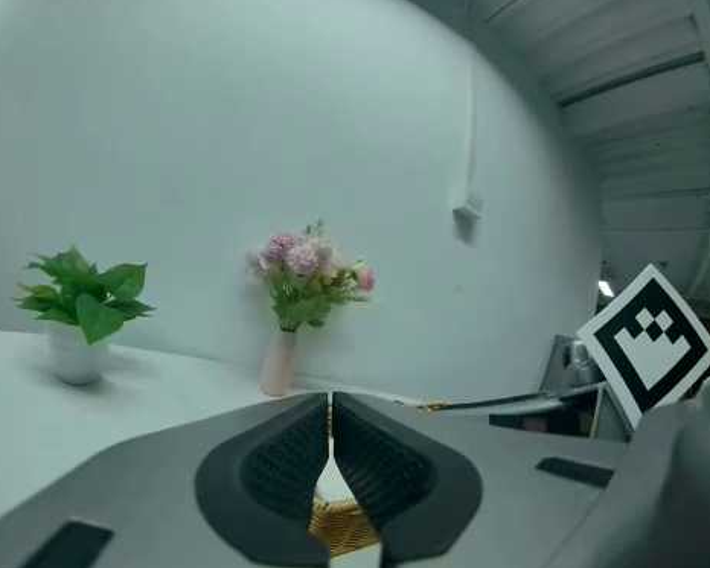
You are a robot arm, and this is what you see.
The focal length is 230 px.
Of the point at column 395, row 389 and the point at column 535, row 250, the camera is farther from the point at column 535, row 250.
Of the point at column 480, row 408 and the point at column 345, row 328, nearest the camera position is the point at column 480, row 408.
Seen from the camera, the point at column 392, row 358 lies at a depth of 0.65 m.
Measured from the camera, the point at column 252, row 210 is 0.46 m away.
